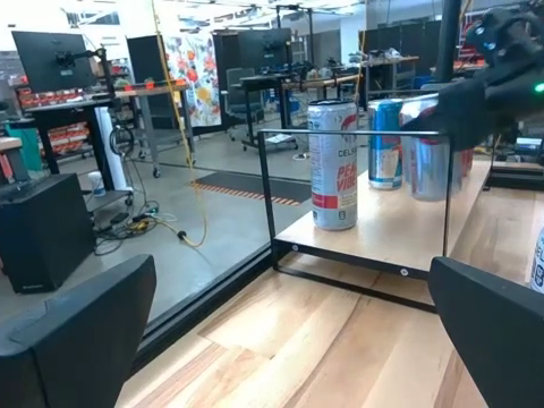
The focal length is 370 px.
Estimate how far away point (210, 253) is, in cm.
228.6
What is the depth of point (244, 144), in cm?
517.5
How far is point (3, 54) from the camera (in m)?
3.494
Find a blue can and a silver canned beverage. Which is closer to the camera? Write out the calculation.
Blue can: pixel (384, 152), depth: about 55.7 cm
Silver canned beverage: pixel (331, 112), depth: about 41.3 cm
Compare the depths: 41.3 < 55.7
Answer: silver canned beverage
